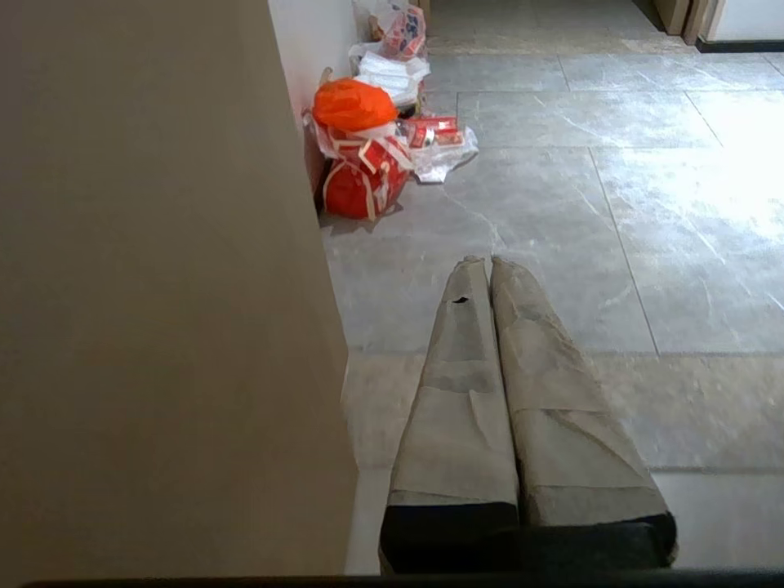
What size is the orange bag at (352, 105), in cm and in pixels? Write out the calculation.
True span ~ 19.2 cm
Endpoints: (315, 96), (396, 117)
Span in pixels = sqrt((396 - 315)**2 + (117 - 96)**2) = 84 px
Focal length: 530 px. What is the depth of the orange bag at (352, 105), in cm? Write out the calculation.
Depth = focal length * true span / span in pixels = 530 * 19.2 / 84 = 121.1 cm
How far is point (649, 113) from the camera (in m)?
1.768
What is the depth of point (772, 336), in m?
1.062
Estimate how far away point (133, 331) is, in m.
0.287
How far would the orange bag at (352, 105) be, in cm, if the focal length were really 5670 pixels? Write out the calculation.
Depth = focal length * true span / span in pixels = 5670 * 19.2 / 84 = 1296.0 cm
